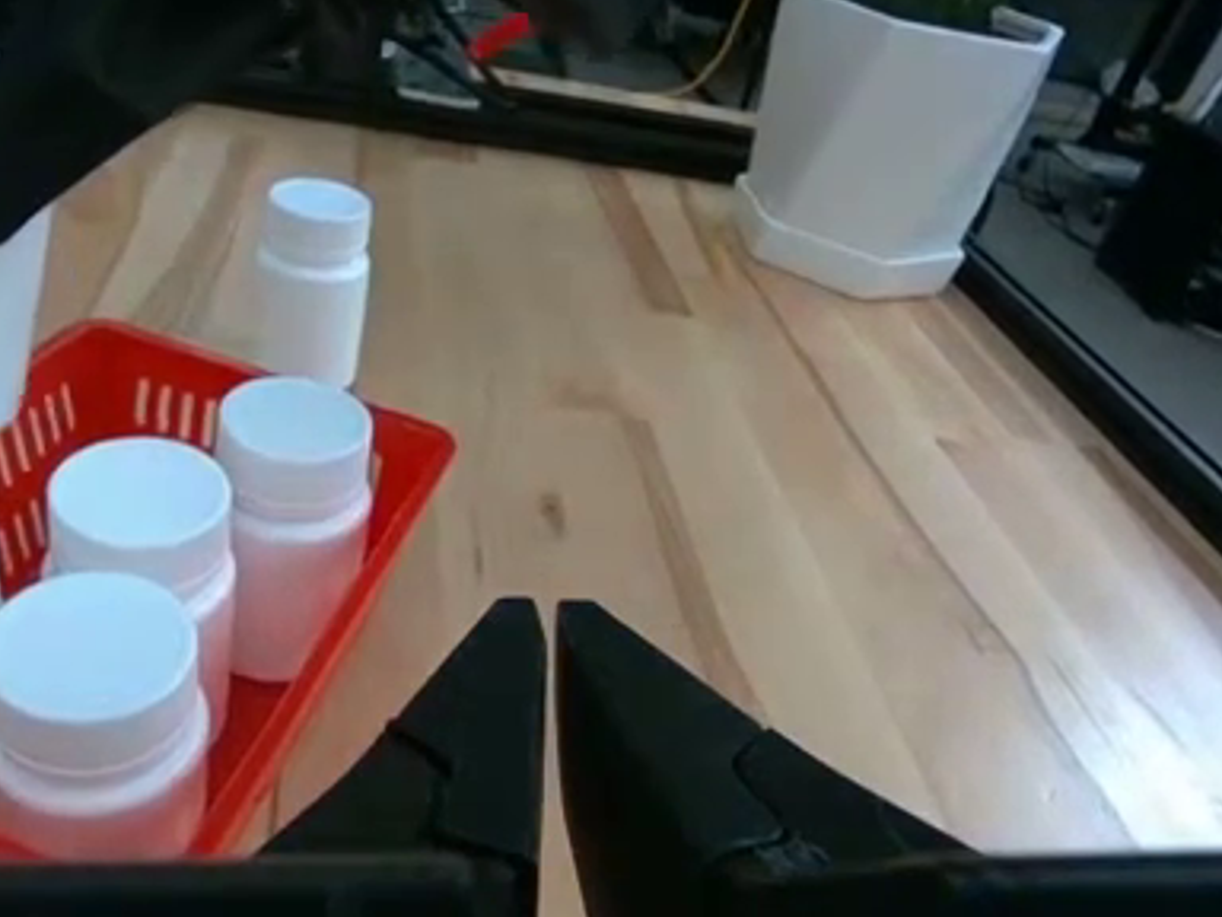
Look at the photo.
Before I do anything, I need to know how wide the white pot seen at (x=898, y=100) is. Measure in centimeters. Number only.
12.6
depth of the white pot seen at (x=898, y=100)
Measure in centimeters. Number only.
49.6
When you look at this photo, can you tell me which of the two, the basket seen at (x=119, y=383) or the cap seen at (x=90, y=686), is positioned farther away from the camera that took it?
basket
